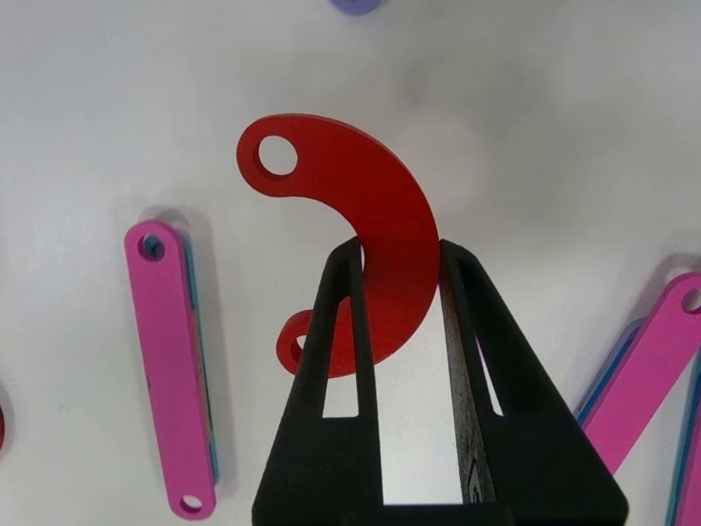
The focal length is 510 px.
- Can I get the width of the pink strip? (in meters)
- 0.023m
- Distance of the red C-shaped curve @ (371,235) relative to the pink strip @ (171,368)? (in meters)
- 0.110m
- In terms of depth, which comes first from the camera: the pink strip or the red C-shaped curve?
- the red C-shaped curve
